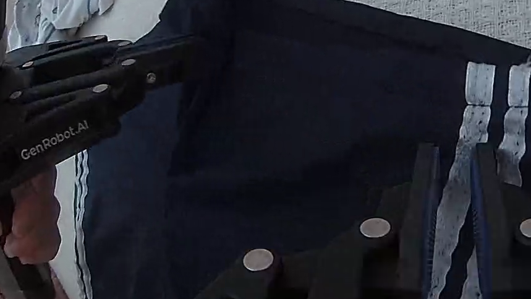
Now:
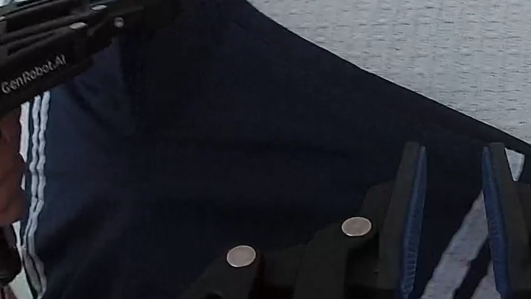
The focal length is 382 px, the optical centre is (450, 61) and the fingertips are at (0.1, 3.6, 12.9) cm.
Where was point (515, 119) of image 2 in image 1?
out of view
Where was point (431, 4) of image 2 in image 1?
out of view
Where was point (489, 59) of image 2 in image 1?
out of view
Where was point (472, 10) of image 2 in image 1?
out of view
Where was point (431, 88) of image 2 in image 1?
[478, 22]
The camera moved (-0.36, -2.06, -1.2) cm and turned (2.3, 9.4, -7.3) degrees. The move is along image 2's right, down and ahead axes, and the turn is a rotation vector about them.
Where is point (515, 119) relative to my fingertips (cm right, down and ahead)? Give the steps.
In image 1: out of view, so can't triangulate
Estimated depth ≈ 16.0 cm
Right of the camera = (x - centre x) * depth / focal length = (515 - 450) * 16.0 / 382 = 2.7 cm
Down from the camera = (y - centre y) * depth / focal length = (119 - 61) * 16.0 / 382 = 2.4 cm
Offset = (right, down, depth) - fingertips = (2.7, 2.4, 16.0) - (0.1, 3.6, 12.9) = (2.6, -1.2, 3.1) cm
Between the fingers? no
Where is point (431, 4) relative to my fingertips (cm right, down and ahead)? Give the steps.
In image 1: out of view, so can't triangulate
Estimated depth ≈ 17.6 cm
Right of the camera = (x - centre x) * depth / focal length = (431 - 450) * 17.6 / 382 = -0.9 cm
Down from the camera = (y - centre y) * depth / focal length = (4 - 61) * 17.6 / 382 = -2.6 cm
Offset = (right, down, depth) - fingertips = (-0.9, -2.6, 17.6) - (0.1, 3.6, 12.9) = (-1.0, -6.2, 4.7) cm
Between the fingers? no
